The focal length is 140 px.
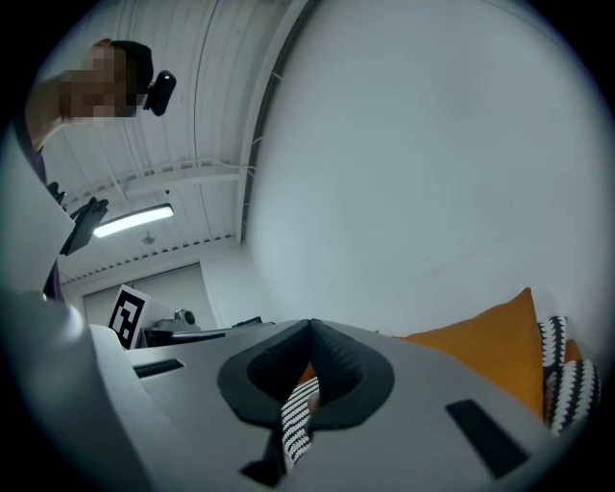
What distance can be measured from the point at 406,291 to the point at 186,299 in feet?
12.639

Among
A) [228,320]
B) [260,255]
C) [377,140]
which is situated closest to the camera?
[377,140]

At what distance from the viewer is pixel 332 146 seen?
2.273ft

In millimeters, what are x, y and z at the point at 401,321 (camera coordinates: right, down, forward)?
(421, 341, 585)

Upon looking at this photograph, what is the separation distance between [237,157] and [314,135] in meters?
1.447

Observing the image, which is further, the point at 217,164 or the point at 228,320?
the point at 228,320

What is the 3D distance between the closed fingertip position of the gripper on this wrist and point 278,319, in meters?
2.812

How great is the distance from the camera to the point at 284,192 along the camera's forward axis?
1236 millimetres

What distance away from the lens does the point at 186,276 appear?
272.6cm

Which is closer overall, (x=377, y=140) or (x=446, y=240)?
(x=446, y=240)

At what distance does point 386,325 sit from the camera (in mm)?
656

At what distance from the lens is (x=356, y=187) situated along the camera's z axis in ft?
2.128

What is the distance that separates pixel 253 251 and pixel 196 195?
1.456 metres

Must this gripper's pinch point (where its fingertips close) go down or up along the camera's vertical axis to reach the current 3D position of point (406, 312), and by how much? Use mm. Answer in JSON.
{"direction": "down", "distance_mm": 232}

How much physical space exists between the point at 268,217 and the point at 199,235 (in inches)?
85.66

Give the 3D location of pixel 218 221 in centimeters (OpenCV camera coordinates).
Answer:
(-189.5, -56.4, 264.1)

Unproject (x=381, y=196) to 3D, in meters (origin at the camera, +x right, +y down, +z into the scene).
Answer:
(0.293, -0.221, 0.558)

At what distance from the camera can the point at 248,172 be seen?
1.782 meters

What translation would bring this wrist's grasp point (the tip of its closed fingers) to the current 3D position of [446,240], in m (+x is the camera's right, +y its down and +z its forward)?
(0.463, -0.082, 0.285)

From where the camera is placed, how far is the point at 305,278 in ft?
4.196

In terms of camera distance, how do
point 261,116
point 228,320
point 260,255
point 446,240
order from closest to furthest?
point 446,240 → point 261,116 → point 260,255 → point 228,320

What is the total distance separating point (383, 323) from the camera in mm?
670

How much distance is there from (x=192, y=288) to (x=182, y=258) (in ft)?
2.477

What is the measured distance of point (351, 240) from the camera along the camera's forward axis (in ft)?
2.473

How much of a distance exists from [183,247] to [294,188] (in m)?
3.319

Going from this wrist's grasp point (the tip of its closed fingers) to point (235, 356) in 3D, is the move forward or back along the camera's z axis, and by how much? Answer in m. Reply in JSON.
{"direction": "back", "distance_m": 0.048}

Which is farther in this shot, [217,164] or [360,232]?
[217,164]
